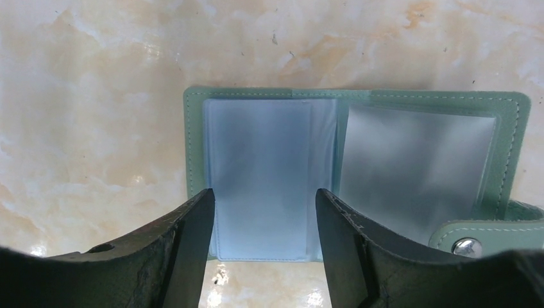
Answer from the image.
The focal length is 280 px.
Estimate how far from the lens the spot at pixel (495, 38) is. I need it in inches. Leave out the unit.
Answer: 5.4
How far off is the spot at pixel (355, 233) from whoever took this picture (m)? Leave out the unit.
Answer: 0.086
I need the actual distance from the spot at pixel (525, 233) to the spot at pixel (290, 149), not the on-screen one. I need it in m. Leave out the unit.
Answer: 0.103
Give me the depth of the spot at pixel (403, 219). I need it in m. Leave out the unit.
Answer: 0.140
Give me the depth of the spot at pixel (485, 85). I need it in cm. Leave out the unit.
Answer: 14.3
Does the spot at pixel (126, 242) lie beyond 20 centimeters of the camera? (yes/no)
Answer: no
